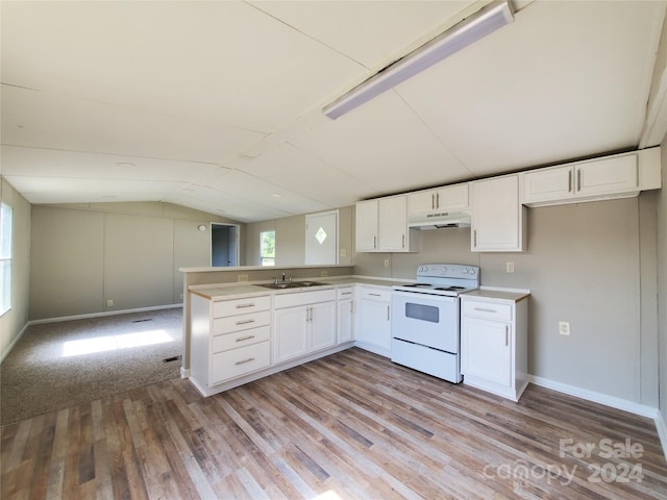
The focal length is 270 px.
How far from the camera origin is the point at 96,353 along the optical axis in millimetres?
3586

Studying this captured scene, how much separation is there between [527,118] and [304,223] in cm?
444

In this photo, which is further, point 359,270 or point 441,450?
point 359,270

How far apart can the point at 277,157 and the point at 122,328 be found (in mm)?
4163

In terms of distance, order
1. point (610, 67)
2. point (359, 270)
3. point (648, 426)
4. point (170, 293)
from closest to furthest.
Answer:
point (610, 67) → point (648, 426) → point (359, 270) → point (170, 293)

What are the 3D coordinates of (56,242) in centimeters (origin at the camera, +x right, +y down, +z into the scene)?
(-522, -15, 515)

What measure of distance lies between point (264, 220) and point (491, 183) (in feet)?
18.1

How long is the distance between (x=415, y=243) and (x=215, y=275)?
2606mm

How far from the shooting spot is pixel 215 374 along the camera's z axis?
2578 mm

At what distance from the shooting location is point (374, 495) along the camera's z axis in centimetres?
155

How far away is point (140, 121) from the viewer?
2111mm

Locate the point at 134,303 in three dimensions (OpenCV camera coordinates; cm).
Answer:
(-437, 118, 600)

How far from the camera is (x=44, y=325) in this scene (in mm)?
4832

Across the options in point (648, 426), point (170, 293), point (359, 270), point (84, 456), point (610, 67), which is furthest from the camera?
point (170, 293)

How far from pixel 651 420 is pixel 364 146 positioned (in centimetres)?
339

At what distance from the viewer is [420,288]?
321 cm

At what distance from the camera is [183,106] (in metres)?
1.96

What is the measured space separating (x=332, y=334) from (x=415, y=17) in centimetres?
323

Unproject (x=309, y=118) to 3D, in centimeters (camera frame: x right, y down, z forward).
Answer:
(-21, -111, 230)

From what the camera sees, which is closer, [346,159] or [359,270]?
[346,159]

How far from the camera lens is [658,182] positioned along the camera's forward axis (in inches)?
82.7

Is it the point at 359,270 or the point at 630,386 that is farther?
the point at 359,270

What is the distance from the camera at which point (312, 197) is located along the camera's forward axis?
4559 millimetres
